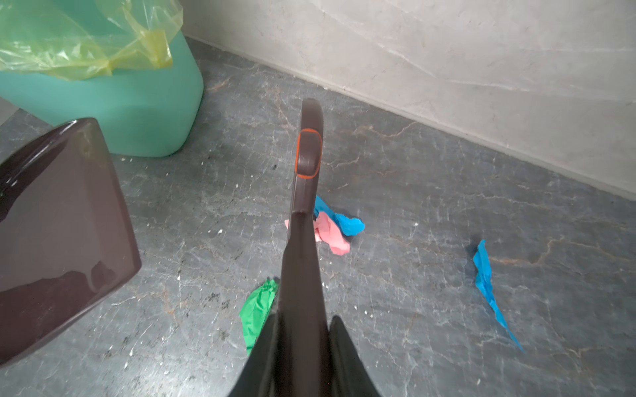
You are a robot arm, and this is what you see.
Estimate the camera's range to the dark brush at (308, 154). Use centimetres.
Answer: 14.8
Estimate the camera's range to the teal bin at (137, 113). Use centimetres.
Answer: 28.2
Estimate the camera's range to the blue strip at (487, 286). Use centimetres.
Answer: 26.9
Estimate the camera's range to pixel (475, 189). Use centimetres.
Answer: 32.6
